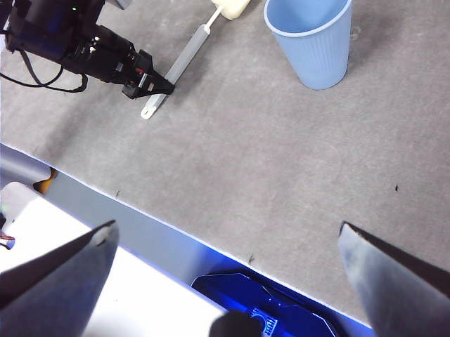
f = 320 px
Find the gripper-frame vertical offset from the pointing axis to the cup. Roughly is fine. Answer in a sentence.
=> On the wrist cam picture, the cup is away from where the fingers aim, vertically, by 66 mm up.
how much to nudge the hand left or right for the cup
Roughly is fine. Answer in a sentence.
=> The horizontal offset in the image from the tool tip to the cup is 85 mm to the right.
Let me know the depth of the cup. Roughly is fine. Answer in a sentence.
=> The z-distance from the camera to the cup is 308 mm.
